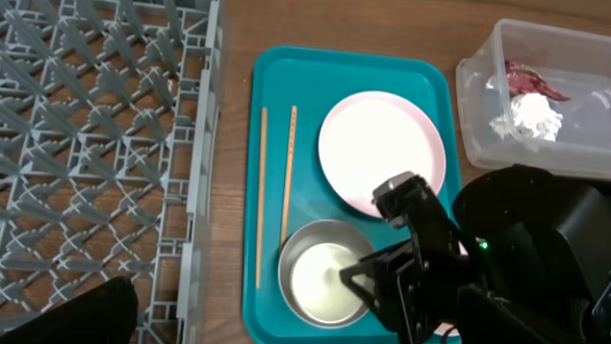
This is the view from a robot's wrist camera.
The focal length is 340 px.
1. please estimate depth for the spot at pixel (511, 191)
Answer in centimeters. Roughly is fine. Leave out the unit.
20
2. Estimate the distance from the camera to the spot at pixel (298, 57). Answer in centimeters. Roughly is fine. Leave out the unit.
51
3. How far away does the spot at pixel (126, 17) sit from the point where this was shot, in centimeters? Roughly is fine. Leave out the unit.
43
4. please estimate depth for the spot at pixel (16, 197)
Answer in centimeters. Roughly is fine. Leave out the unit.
37
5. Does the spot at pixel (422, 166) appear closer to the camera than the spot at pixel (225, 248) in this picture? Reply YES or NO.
NO.
